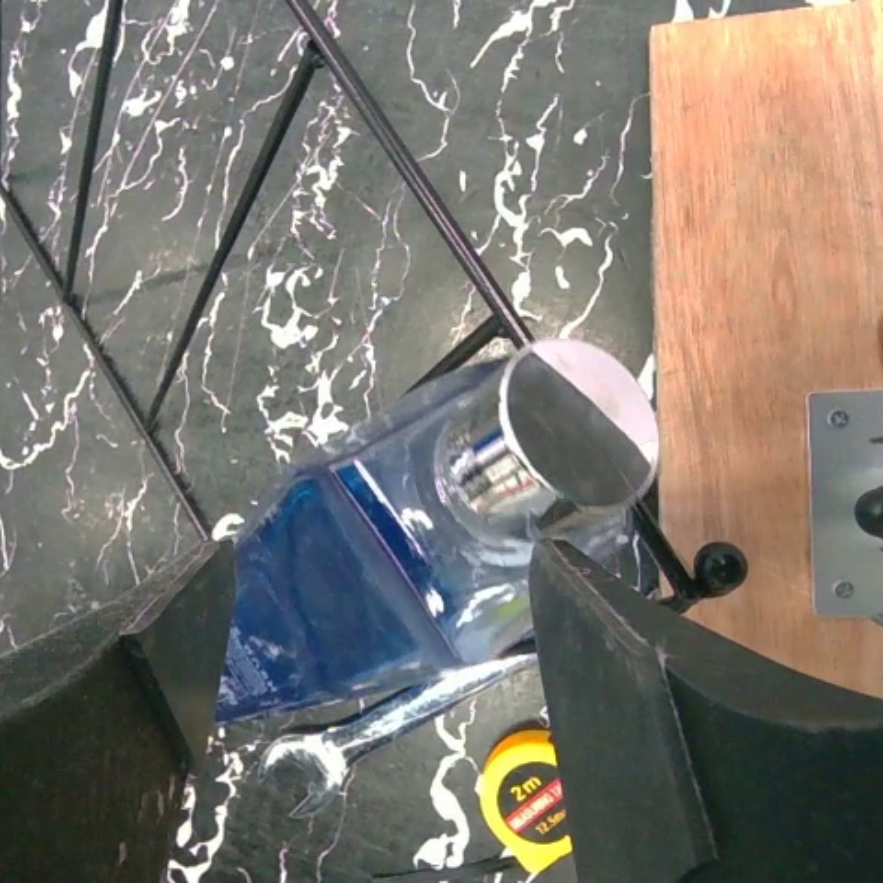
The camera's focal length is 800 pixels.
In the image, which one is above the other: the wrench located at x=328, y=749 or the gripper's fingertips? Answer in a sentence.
The gripper's fingertips appear above the wrench located at x=328, y=749 in the image.
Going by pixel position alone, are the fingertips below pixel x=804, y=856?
No.
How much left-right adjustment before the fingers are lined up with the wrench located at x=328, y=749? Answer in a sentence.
Lining my fingers up with the wrench located at x=328, y=749 takes a sideways move of 30 millimeters to the left.
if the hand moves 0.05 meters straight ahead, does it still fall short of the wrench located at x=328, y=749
yes
